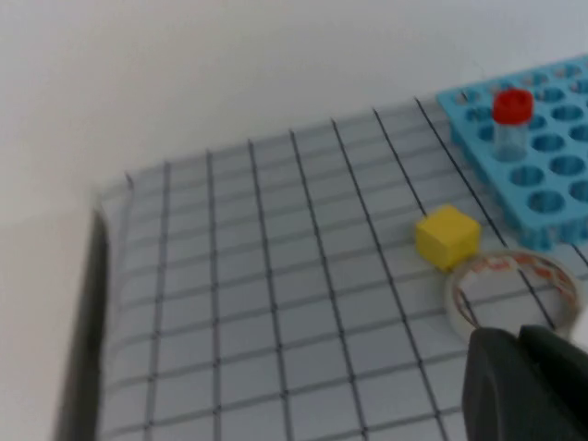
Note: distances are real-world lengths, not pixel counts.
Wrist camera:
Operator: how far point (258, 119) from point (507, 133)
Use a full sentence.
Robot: The direct distance between point (258, 119) and point (507, 133) works out to 29.2cm.
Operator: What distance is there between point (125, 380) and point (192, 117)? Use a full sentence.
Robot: distance from point (125, 380) to point (192, 117) is roughly 31.4cm
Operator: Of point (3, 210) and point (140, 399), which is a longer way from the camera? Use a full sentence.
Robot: Of point (3, 210) and point (140, 399), the more distant from the viewpoint is point (3, 210).
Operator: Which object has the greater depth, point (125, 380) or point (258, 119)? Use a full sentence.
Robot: Ranking point (125, 380) and point (258, 119) by depth, the farther comes out as point (258, 119).
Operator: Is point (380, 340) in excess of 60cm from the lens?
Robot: Nope.
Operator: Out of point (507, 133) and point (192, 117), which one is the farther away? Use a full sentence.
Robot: Depth comparison of point (507, 133) and point (192, 117): the farther is point (192, 117).
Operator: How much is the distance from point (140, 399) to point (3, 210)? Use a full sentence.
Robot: A straight line from point (140, 399) to point (3, 210) would be 38.7cm long.
